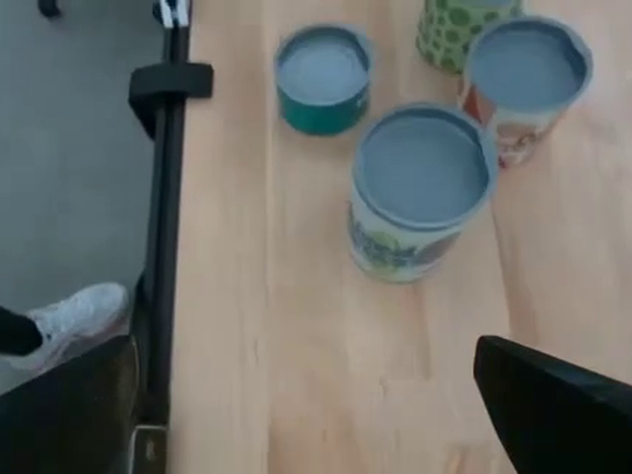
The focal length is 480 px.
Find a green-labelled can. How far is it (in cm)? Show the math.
Pixel: (325, 54)
Endpoints: (276, 80), (368, 80)
Apparent size = 368 - 276 = 92 px
Real size ~ 5.8 cm
Depth = focal length * real size / apparent size = 480 * 5.8 / 92 = 30.3 cm
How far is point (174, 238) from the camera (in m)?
0.311
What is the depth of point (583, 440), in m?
0.075
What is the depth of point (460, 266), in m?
0.285
